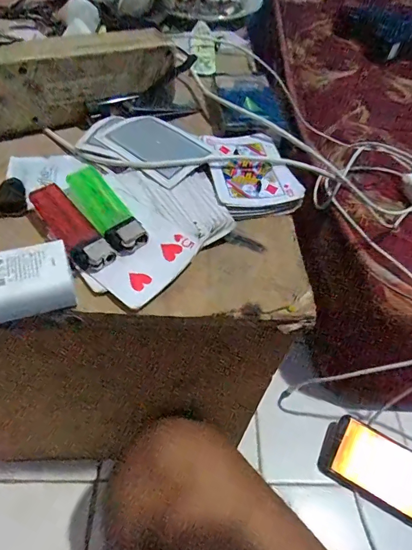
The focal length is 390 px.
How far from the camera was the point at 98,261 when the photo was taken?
237 millimetres

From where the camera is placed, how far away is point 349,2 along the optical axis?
68.2cm

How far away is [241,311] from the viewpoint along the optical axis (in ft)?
0.776

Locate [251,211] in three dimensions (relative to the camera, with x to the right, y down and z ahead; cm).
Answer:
(3.3, -4.6, 28.2)

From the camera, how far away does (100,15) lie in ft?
1.443

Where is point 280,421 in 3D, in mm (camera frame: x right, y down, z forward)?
(104, 203, 539)

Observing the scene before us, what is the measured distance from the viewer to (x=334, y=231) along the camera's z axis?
476 millimetres

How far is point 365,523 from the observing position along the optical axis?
46.6 cm

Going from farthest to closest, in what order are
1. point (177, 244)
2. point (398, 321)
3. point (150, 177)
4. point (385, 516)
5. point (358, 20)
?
point (358, 20)
point (385, 516)
point (398, 321)
point (150, 177)
point (177, 244)

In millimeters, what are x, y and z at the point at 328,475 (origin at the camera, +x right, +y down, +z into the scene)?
(157, 257, 498)

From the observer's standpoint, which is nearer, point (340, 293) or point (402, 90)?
point (340, 293)

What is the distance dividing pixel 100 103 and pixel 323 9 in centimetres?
61.2

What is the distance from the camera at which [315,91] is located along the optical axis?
0.759 meters

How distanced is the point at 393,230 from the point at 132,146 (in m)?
0.346

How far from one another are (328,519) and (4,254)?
1.555ft

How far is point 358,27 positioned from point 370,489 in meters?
0.806

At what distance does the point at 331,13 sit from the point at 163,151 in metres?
0.652

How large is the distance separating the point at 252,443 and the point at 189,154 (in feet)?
1.267

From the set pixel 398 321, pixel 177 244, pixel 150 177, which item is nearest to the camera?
pixel 177 244

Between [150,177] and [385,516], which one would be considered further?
[385,516]

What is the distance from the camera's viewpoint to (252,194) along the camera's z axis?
0.292 meters

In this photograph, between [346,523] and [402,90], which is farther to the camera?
[402,90]

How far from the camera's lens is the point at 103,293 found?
23.5 centimetres
